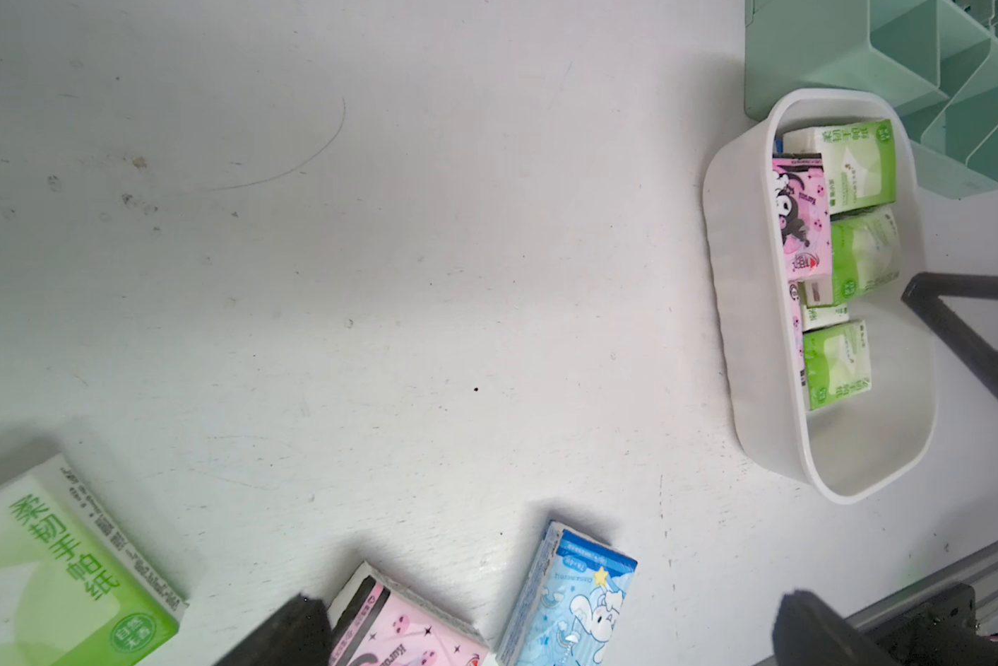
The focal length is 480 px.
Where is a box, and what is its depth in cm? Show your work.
Pixel: (566, 613)
Opposite edges: (519, 595), (613, 633)
Apparent size = √((613 - 519)² + (633 - 595)²) = 101 px
Actual size ≈ 5.6 cm
Distance from the camera = focal length × actual size / apparent size = 480 × 5.6 / 101 = 26.6 cm
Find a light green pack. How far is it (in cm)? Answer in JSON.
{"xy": [29, 604], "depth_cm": 15.5}
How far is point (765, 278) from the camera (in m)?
0.285
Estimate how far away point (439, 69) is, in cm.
25.1
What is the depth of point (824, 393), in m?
0.346
